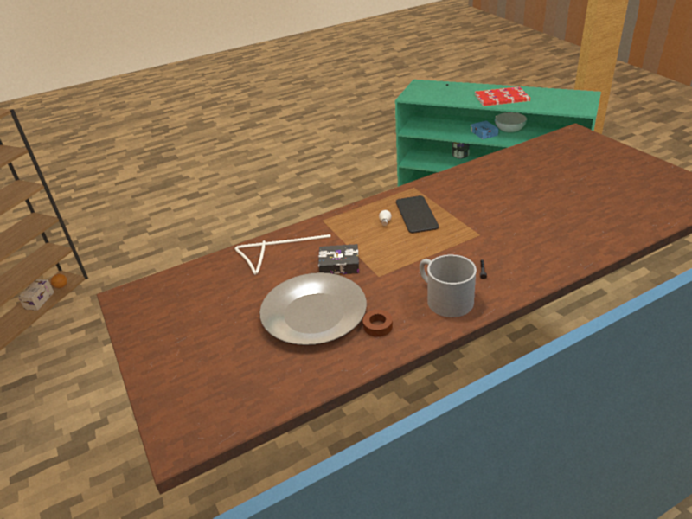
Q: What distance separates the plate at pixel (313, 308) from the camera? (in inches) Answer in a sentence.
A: From the viewpoint of this photo, the plate at pixel (313, 308) is 45.6 inches away.
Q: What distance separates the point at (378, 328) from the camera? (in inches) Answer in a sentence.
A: From the viewpoint of this photo, the point at (378, 328) is 42.3 inches away.
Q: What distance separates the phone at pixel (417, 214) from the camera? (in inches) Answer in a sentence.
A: From the viewpoint of this photo, the phone at pixel (417, 214) is 54.9 inches away.
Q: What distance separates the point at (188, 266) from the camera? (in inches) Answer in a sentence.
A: From the viewpoint of this photo, the point at (188, 266) is 51.7 inches away.
